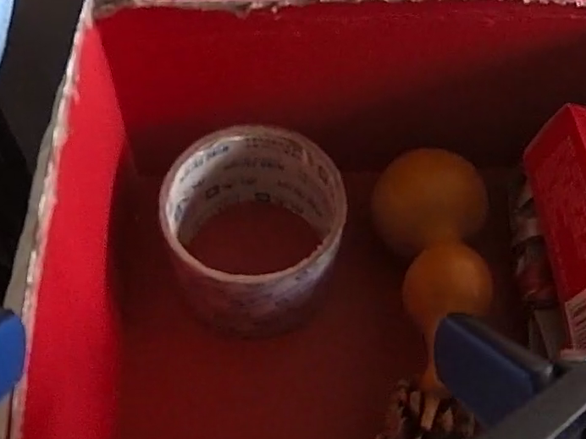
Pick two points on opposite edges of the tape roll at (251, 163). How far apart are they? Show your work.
Real size ~ 9.9 cm
Opposite edges: (252, 125), (252, 335)
Apparent size = 335 - 125 = 210 px
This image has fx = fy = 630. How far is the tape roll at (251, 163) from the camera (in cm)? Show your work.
Depth = focal length * real size / apparent size = 630 * 9.9 / 210 = 29.7 cm
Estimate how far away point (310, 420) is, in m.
0.271
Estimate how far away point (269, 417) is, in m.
0.273
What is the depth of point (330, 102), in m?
0.304
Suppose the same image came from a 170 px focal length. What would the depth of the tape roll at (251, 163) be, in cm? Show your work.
Depth = focal length * real size / apparent size = 170 * 9.9 / 210 = 8.0 cm
